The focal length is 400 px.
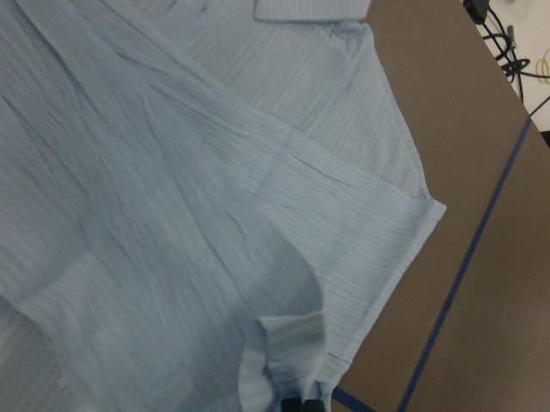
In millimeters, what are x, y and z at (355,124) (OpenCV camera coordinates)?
(67, -71, 338)

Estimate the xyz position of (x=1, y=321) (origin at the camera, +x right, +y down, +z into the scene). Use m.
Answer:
(-0.142, 0.059, 0.206)

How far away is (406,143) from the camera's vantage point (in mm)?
372

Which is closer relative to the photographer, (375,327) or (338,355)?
(338,355)

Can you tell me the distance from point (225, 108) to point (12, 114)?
0.124 metres

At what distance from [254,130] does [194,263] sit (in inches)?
4.04

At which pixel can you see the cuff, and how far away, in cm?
(291, 338), 21.5 cm

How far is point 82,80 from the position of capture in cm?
22.6

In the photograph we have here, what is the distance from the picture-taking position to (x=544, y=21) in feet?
2.371

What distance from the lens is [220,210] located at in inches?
10.43

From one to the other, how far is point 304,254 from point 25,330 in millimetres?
185

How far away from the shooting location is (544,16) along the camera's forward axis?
0.723m

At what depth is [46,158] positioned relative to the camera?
21.6 centimetres

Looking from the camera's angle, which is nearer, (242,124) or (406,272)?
(242,124)

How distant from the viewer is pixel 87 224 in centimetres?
22.8

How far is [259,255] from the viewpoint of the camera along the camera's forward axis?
0.275 meters

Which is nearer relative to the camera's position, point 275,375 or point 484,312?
point 275,375

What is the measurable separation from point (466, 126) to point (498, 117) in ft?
0.213
